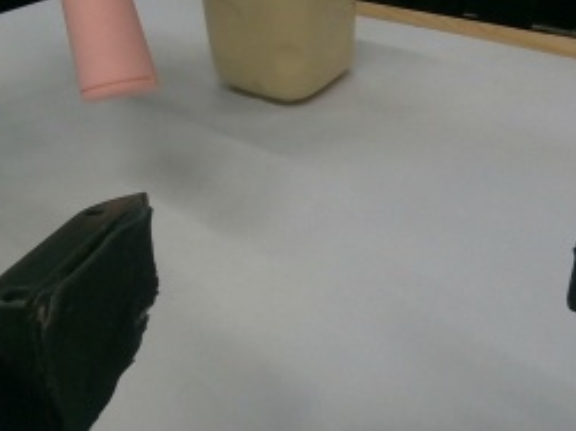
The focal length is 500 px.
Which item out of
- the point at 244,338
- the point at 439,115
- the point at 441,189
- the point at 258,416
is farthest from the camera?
the point at 439,115

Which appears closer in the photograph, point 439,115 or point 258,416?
point 258,416

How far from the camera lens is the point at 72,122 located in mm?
337

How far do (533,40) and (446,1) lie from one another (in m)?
1.58

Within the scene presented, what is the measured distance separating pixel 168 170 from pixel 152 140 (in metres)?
0.04

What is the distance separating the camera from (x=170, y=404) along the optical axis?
176mm

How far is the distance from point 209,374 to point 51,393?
0.404ft

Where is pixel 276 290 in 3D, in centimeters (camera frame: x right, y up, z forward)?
(-0.4, -3.1, 21.2)

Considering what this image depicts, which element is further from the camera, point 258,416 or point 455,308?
point 455,308

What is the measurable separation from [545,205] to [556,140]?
2.53 inches

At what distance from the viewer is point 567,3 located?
4.855ft

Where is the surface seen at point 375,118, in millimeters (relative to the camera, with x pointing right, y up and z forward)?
(56, 63, 315)

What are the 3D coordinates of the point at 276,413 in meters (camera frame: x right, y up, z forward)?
(-0.004, -0.066, 0.170)

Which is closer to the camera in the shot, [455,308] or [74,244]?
[74,244]

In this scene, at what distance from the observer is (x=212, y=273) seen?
221 mm

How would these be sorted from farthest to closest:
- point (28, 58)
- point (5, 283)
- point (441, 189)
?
point (28, 58)
point (441, 189)
point (5, 283)

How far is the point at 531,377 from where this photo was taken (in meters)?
0.17

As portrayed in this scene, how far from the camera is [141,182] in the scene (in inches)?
10.93

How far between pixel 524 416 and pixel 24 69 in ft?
1.40

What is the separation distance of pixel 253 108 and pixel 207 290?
0.518 feet

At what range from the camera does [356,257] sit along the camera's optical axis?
0.728 ft

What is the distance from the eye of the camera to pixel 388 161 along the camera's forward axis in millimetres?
277

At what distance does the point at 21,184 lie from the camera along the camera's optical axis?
0.28 metres
